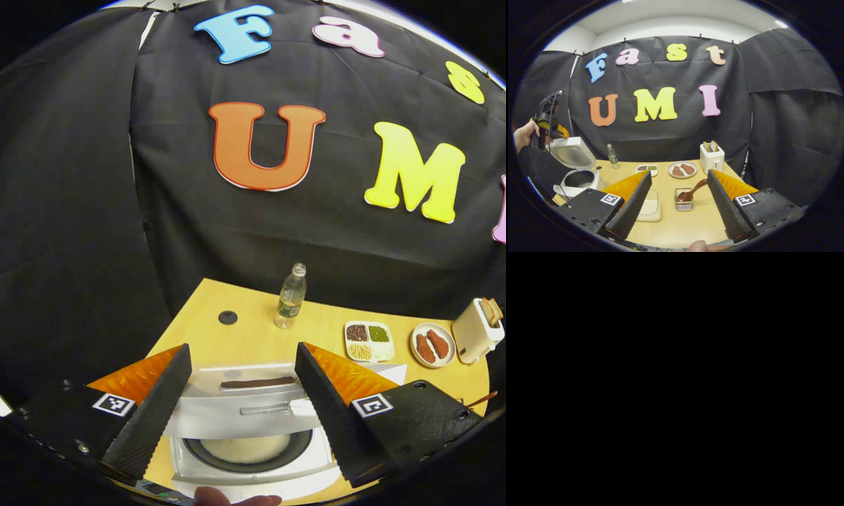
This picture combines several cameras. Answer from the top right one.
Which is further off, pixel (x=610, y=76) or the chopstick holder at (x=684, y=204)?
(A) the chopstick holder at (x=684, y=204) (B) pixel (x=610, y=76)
(B)
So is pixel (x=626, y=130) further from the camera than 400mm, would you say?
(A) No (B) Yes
(B)
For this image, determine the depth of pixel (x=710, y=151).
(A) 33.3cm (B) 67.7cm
(B)
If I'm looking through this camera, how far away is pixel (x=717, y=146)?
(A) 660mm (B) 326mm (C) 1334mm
(A)
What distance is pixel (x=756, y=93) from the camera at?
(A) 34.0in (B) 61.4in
(A)
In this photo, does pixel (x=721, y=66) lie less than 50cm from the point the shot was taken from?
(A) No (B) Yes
(A)
